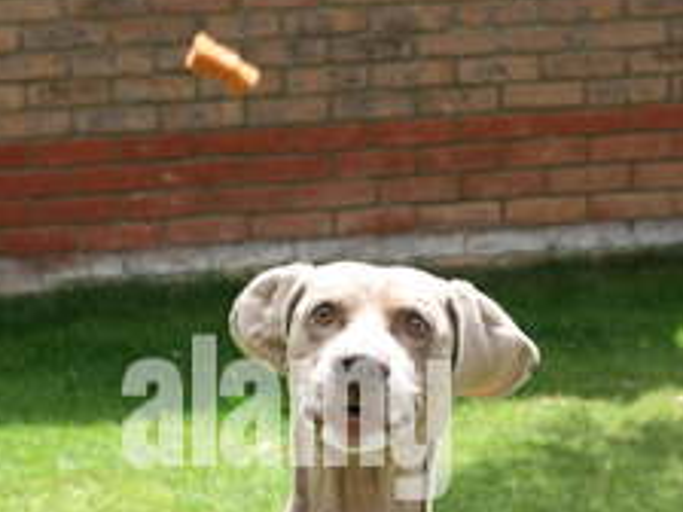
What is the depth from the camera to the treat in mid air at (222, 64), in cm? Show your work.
Edges: (189, 48), (257, 87)
Physical size parallel to the image plane: about 22.5 cm
Size in pixels = sqrt((257 - 189)^2 + (87 - 48)^2) = 78 px
Focal length: about 1900 px
Distance from the camera = focal length * physical size / size in pixels = 1900 * 22.5 / 78 = 548.1 cm
